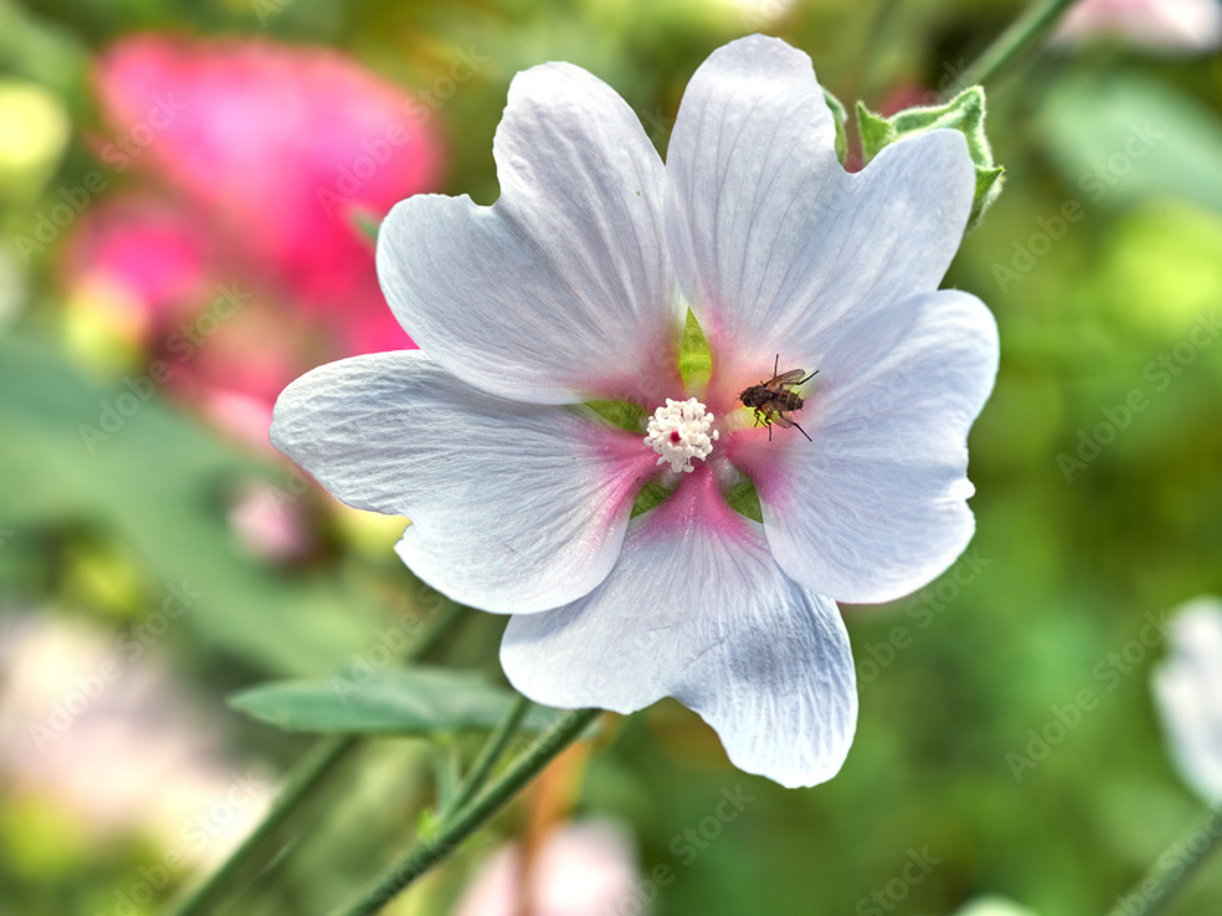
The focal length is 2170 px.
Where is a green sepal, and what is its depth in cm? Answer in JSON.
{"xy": [940, 118], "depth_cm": 19.7}
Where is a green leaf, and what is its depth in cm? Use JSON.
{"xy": [387, 702], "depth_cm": 22.0}
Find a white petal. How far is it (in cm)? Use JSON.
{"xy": [469, 478], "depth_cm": 20.2}
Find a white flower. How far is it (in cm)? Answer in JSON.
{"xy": [619, 337], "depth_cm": 21.1}
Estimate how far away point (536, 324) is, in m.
0.206
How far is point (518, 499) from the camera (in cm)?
20.5
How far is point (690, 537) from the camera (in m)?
0.205
